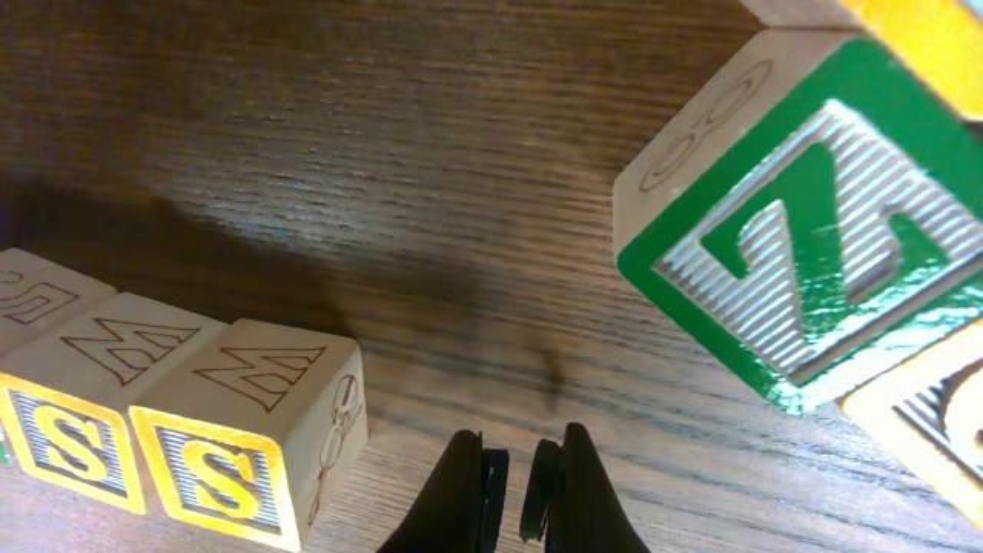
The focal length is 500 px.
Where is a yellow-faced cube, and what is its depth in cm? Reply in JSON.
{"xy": [251, 424], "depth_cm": 8.4}
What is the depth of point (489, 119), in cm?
8.2
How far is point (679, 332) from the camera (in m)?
0.091
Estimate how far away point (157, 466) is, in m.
0.092
